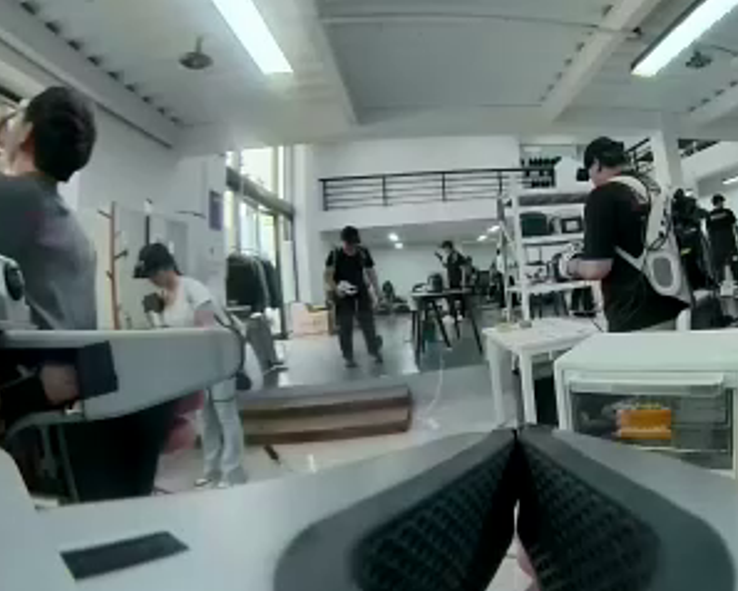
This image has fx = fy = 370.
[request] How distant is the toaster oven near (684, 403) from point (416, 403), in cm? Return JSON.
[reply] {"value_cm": 306.7}
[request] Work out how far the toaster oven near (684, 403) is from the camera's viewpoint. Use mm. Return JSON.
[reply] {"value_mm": 528}
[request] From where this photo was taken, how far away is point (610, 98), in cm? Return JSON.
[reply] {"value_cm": 289.6}
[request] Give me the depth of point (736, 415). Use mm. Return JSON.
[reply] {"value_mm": 421}
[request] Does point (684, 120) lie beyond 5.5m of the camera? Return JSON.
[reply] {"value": false}
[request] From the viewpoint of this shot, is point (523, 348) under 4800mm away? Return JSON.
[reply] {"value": true}
